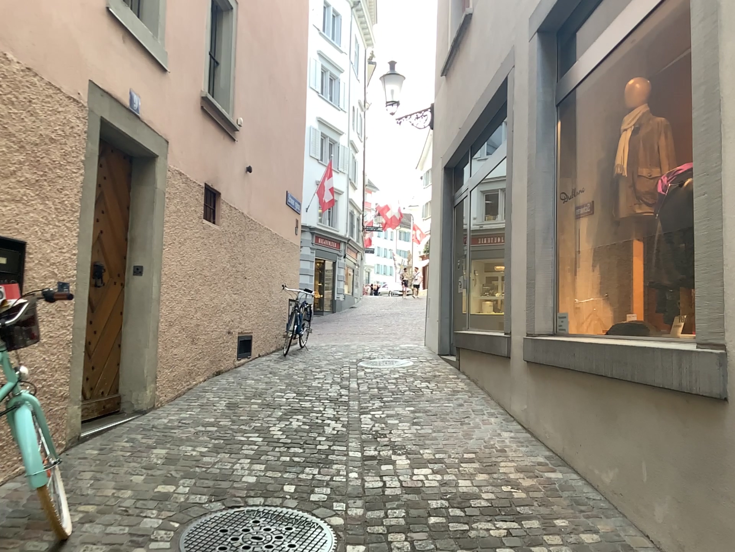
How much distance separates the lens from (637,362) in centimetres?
285

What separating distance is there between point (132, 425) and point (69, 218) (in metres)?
1.61

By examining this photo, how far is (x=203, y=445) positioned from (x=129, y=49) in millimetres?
3083

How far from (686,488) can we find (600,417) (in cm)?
81

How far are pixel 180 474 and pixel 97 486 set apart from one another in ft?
1.45

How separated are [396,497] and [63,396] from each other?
2129 mm

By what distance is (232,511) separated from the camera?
2.99 meters

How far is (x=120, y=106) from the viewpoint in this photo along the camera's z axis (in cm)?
457

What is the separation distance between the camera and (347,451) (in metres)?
4.08

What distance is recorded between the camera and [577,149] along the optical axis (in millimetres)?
4605

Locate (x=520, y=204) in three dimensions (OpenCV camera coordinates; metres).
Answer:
(1.22, -0.56, 4.72)

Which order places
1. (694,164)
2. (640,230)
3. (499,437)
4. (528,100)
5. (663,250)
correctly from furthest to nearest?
(528,100) → (499,437) → (640,230) → (663,250) → (694,164)

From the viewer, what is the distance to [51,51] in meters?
3.55

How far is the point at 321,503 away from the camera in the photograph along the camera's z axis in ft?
10.5

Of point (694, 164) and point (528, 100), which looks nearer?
point (694, 164)

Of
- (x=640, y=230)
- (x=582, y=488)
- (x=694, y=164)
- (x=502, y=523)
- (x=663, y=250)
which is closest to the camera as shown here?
(x=694, y=164)

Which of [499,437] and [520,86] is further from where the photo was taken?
[520,86]

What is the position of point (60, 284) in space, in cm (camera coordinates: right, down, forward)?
(-183, 5, 372)

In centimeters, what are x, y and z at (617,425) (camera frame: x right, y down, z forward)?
(129, 75, 309)

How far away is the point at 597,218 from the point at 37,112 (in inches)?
150

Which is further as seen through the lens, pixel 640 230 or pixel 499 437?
pixel 499 437

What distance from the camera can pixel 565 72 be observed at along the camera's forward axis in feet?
15.0

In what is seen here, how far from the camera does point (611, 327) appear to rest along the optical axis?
171 inches
